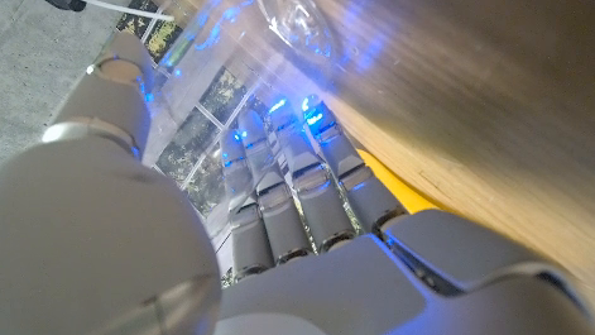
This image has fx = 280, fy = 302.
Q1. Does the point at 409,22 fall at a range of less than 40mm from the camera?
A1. No

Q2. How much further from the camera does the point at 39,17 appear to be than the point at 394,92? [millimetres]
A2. 575

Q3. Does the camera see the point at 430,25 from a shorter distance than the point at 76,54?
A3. Yes

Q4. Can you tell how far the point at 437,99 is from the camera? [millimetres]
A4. 101

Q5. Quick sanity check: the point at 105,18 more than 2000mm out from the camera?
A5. No

